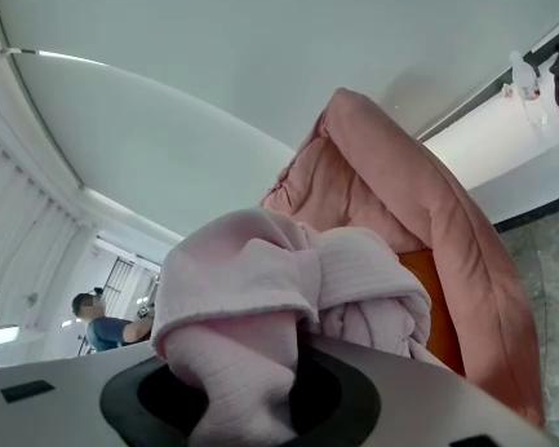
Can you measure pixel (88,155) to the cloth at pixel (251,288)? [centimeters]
~192.0 cm
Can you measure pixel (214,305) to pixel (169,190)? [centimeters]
~150.7 cm
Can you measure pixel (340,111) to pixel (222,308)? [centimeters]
~48.3 cm
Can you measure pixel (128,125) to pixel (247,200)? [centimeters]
~82.9 cm
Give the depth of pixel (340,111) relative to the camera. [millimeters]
~417 mm
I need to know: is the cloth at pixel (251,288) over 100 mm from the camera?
no
